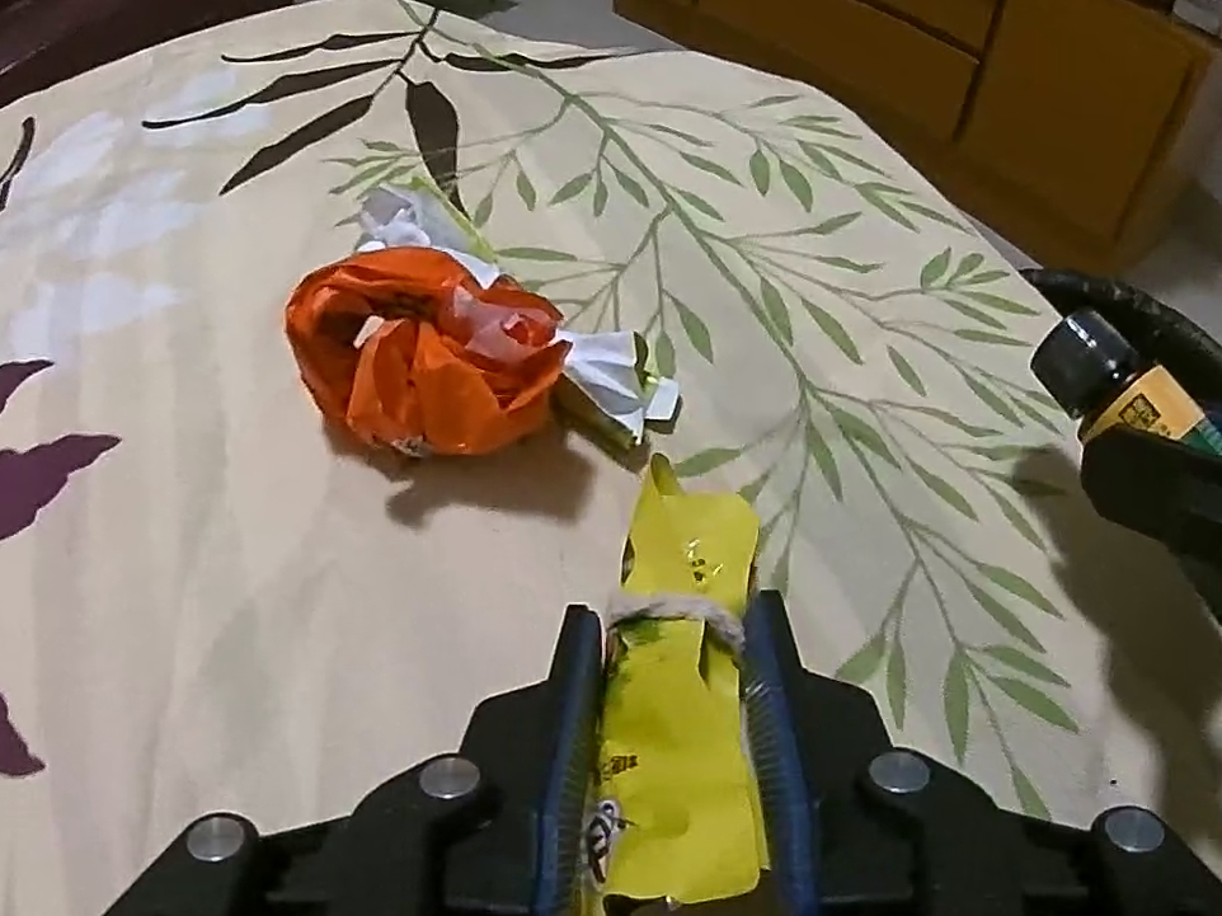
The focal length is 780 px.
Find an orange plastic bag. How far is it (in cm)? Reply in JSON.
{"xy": [426, 357], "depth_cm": 13.8}
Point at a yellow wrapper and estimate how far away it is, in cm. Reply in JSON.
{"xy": [680, 726], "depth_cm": 10.6}
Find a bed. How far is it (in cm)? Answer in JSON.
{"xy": [153, 344], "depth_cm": 17.1}
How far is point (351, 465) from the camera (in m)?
0.156
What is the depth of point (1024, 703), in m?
0.133
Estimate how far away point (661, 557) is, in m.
0.133
